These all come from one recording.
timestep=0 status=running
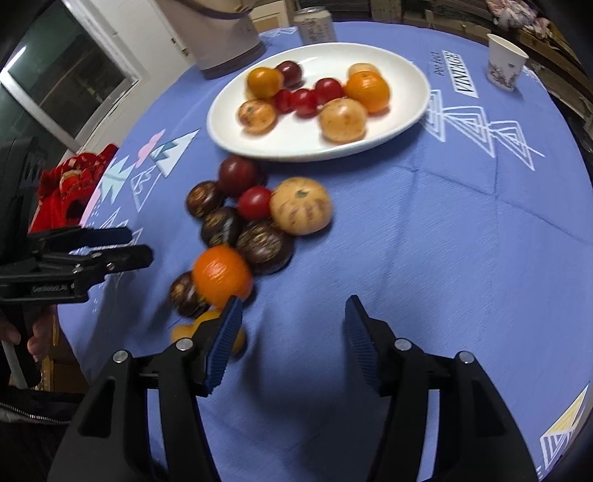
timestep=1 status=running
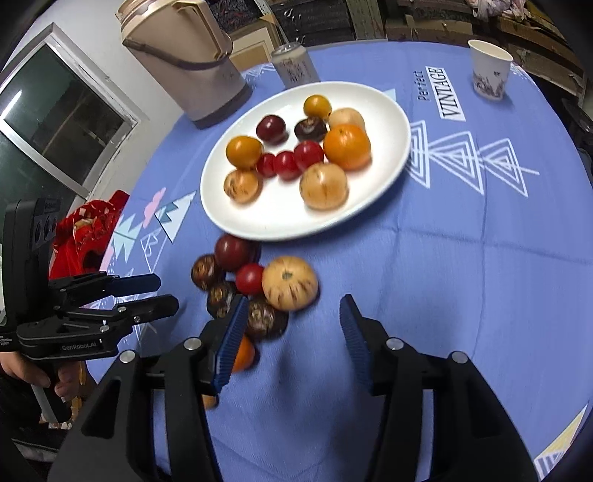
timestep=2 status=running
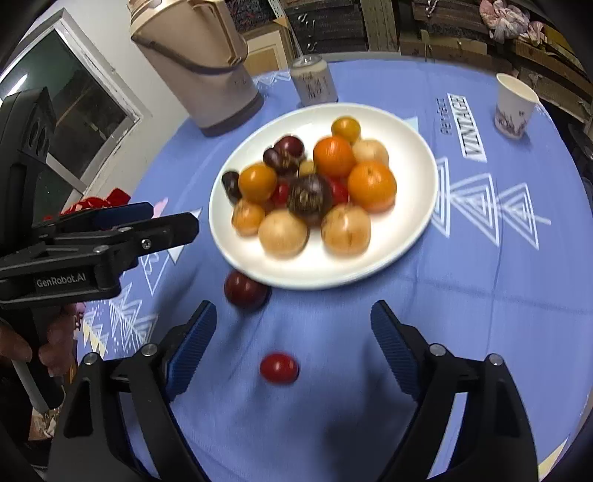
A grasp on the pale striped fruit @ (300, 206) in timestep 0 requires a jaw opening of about 1.7 inches.
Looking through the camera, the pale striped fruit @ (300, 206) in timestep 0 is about 5.8 inches away.
